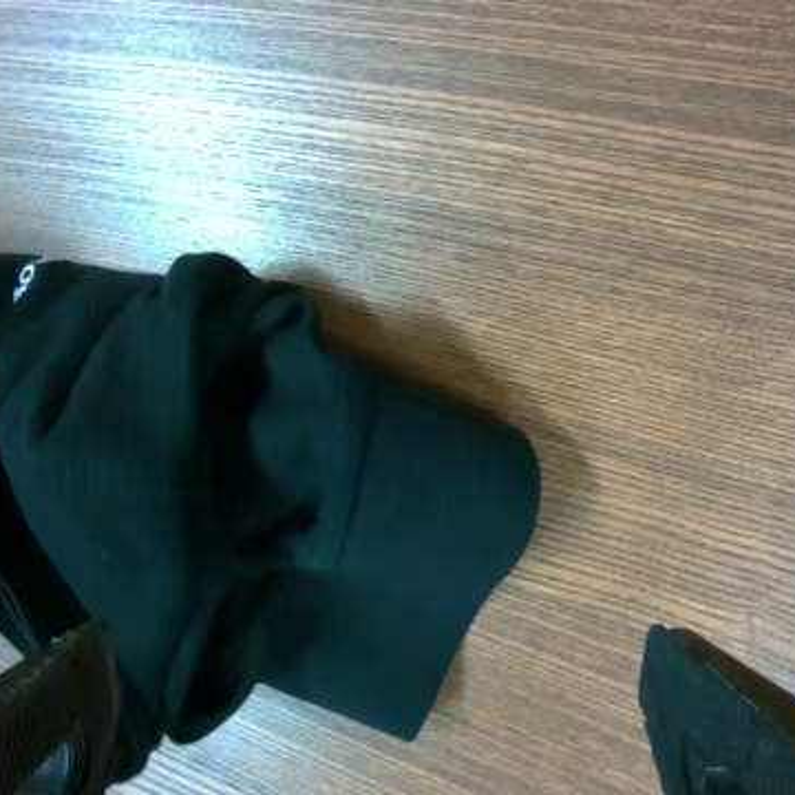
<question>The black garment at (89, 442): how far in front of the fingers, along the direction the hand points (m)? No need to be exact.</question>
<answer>Close to 0.11 m.</answer>
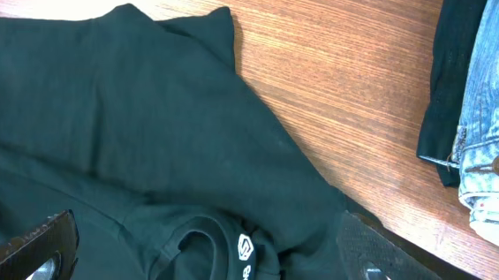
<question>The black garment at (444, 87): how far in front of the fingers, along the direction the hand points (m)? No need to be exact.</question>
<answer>Close to 0.18 m.</answer>
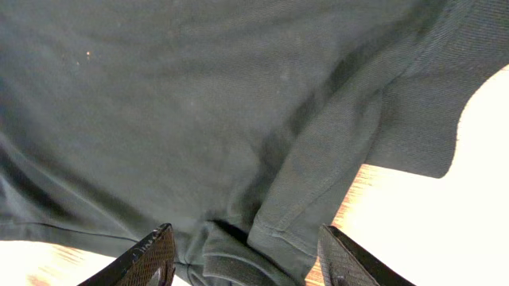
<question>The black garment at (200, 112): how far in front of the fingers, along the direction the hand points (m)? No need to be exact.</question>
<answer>Close to 0.15 m.</answer>
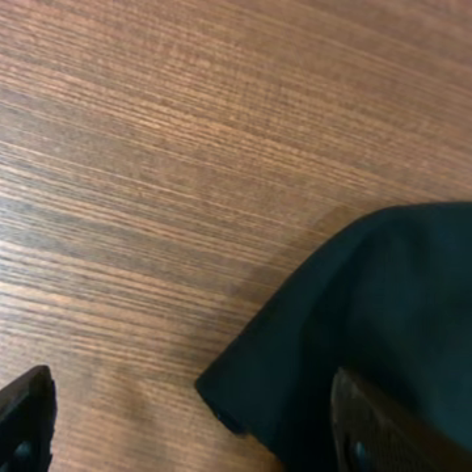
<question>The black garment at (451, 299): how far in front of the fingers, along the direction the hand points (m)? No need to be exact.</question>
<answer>Close to 0.07 m.</answer>
